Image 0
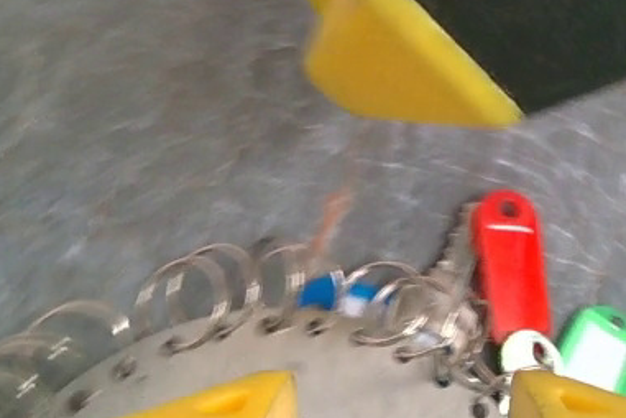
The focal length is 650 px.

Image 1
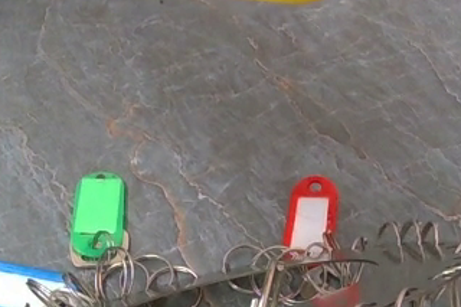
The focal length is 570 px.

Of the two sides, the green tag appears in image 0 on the right.
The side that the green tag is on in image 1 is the left.
